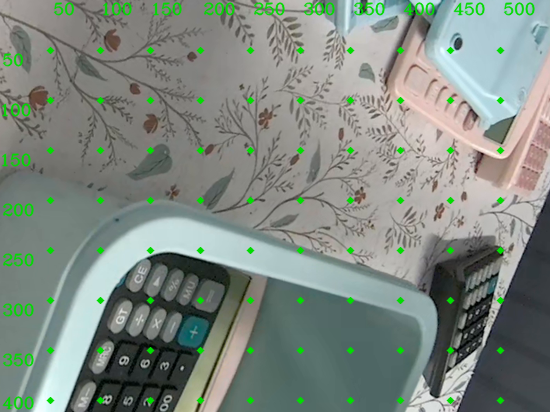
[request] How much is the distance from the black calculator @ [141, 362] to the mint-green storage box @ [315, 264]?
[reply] approx. 4.5 inches
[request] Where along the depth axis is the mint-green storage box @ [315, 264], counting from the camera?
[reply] approx. 8.6 inches
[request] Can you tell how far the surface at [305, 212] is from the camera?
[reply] approx. 17.6 inches
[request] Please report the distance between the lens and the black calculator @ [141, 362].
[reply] approx. 10.8 inches
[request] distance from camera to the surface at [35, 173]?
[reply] approx. 9.9 inches
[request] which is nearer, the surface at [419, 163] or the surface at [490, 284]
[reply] the surface at [419, 163]
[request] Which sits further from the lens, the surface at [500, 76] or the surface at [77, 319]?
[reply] the surface at [500, 76]
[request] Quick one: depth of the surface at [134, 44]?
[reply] approx. 11.4 inches
